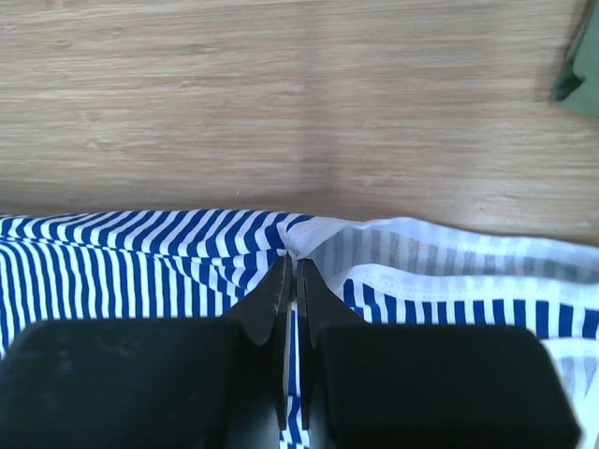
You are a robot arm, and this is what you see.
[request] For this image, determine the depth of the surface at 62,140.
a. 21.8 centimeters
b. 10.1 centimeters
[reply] a
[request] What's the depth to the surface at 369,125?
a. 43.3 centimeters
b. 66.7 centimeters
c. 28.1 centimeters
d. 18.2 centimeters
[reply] d
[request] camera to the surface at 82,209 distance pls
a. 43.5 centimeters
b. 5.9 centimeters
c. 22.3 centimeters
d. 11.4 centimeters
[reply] c
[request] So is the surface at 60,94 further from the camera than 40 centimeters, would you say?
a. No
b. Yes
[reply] a
